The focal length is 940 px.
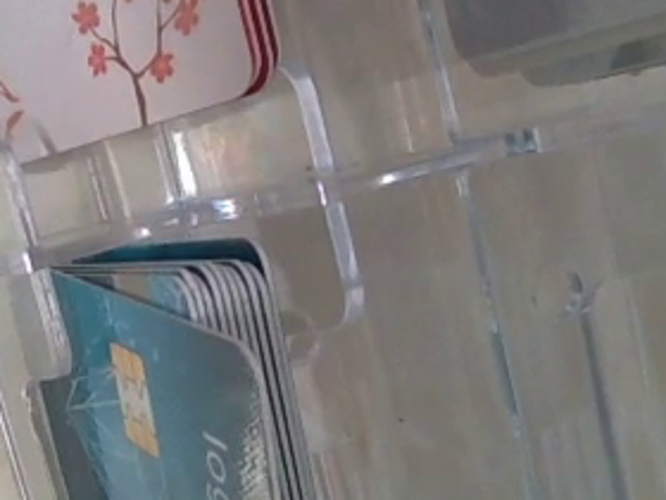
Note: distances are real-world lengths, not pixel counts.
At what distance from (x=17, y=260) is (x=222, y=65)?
0.053 metres

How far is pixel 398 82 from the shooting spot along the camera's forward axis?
0.154 metres

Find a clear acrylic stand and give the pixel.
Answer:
[564, 294]

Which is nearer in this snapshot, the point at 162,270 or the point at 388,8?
the point at 162,270

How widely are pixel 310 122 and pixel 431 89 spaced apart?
0.076 feet

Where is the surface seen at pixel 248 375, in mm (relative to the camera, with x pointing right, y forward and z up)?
(-7, 73, -10)

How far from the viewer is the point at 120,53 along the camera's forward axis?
0.318 ft

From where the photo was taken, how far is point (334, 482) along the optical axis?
0.149m

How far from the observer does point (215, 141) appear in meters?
0.138

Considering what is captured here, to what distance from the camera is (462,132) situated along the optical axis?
0.522 feet

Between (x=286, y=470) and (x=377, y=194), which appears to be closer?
(x=286, y=470)

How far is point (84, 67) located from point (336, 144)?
0.055 m

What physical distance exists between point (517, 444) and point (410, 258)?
0.039m

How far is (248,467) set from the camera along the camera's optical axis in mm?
74

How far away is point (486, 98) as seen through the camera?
16.1 centimetres

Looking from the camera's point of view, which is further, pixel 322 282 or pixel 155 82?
pixel 322 282

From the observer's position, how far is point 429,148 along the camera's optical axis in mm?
157

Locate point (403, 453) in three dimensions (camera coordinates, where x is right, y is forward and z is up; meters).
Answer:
(0.011, 0.155, -0.034)
